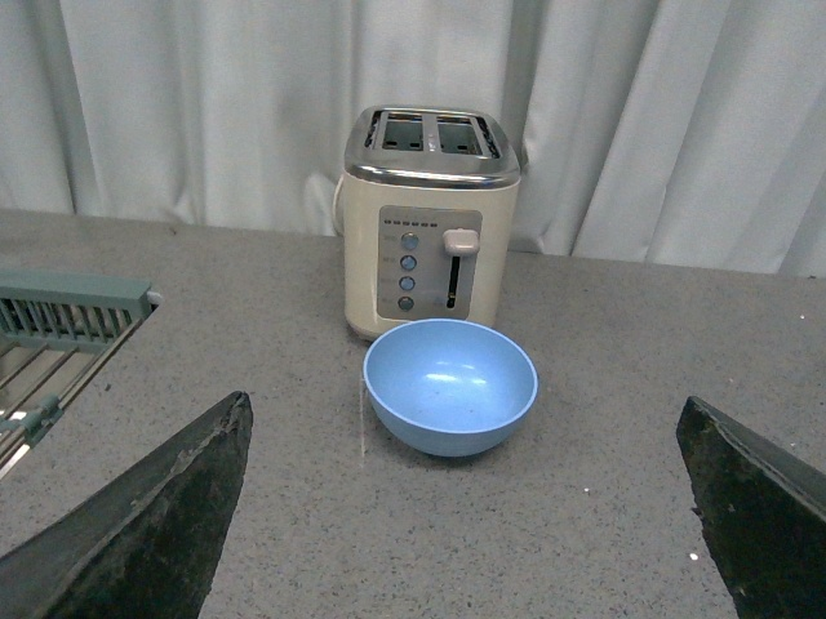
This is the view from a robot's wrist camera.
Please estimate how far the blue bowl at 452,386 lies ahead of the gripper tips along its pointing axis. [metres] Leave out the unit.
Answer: 0.29
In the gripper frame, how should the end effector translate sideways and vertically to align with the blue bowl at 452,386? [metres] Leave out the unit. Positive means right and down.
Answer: (0.03, 0.22)
